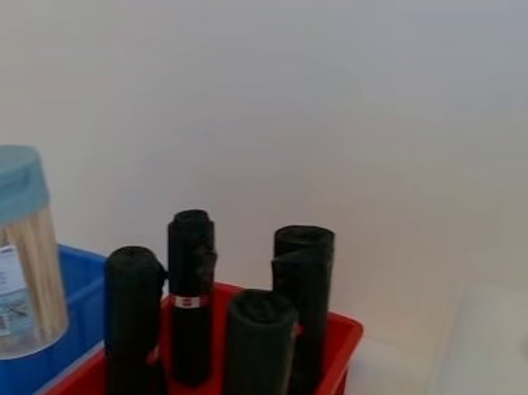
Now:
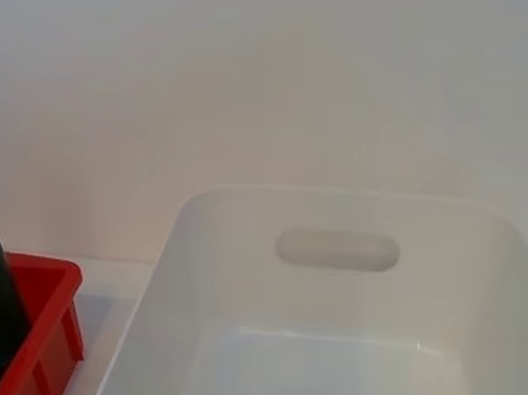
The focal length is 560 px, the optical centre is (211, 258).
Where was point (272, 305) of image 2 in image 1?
[506, 392]
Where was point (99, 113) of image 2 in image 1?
[386, 221]
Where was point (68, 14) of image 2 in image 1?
[387, 150]
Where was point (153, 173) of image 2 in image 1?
[414, 272]
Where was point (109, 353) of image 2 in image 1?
out of view
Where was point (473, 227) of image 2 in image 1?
out of view
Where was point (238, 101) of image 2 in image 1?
[503, 230]
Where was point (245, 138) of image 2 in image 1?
[502, 258]
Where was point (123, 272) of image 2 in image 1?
[365, 346]
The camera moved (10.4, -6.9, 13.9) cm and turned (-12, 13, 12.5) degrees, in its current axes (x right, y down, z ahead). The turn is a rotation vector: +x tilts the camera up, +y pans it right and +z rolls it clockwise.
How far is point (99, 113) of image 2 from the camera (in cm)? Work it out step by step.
Match in image 1: (386, 221)
Lens distortion: small
Corrected for the turn = (386, 221) rotated by (12, -13, -12.5) degrees = (234, 80)
Parallax in x = 234 - 99 = 135 px
Pixels from centre = 234 - 211 = 23 px
Depth = (focal length * move right - pixels from centre * move ahead) / parallax = (560 * 10.4 - 23 * 13.9) / 135 = (5824 - 319.7) / 135 = 5504.3 / 135 = 40.8 cm
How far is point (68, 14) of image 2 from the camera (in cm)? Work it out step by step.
Match in image 1: (387, 150)
Lens distortion: small
Corrected for the turn = (387, 150) rotated by (12, -13, -12.5) degrees = (222, 5)
Parallax in x = 222 - 68 = 154 px
Pixels from centre = 222 - 211 = 11 px
Depth = (focal length * move right - pixels from centre * move ahead) / parallax = (560 * 10.4 - 11 * 13.9) / 154 = (5824 - 152.9) / 154 = 5671.1 / 154 = 36.8 cm
